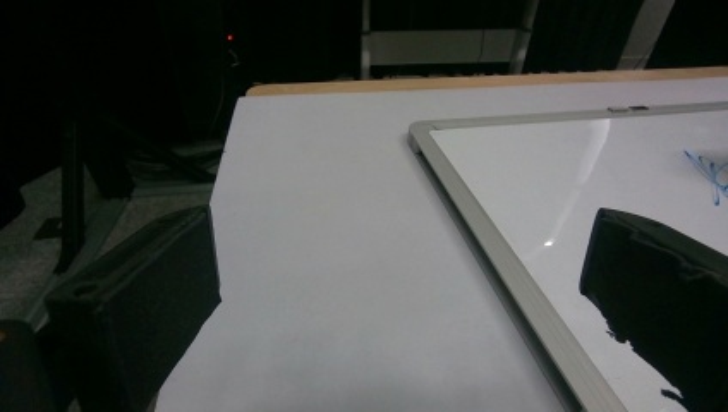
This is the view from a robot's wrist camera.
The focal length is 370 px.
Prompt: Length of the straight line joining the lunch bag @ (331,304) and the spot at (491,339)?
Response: No lunch bag in view, so I can't say.

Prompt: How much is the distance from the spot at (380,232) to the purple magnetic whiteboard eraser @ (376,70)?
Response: I don't see any purple magnetic whiteboard eraser in this image.

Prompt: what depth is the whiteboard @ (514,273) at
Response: 0.200 metres

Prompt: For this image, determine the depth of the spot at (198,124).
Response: 1.318 metres

